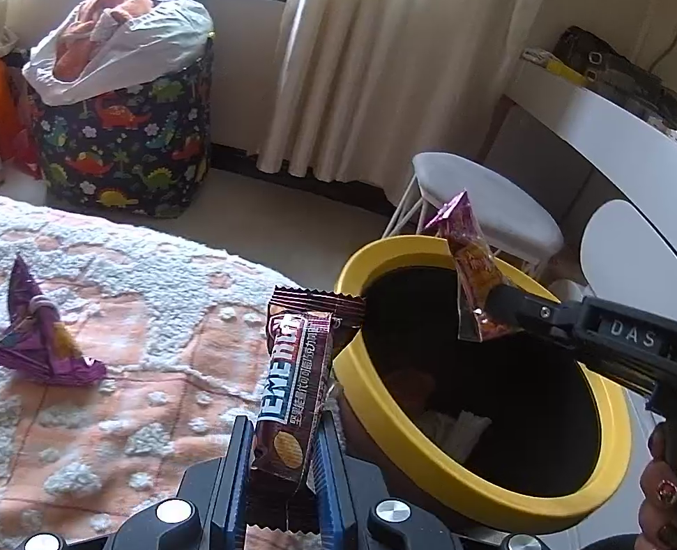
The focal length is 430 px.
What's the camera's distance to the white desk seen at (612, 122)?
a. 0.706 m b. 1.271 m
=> a
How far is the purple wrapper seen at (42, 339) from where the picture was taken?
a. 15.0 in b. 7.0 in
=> b
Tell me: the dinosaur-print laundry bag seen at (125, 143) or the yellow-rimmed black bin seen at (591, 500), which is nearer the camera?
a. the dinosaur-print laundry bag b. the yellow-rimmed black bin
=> b
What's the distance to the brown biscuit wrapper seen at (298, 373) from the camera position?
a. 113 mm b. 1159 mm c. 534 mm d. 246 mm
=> a
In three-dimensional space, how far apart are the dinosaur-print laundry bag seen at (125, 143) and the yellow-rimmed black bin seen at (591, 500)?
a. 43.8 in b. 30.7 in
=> a
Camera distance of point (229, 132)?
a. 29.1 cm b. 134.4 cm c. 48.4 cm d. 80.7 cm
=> b
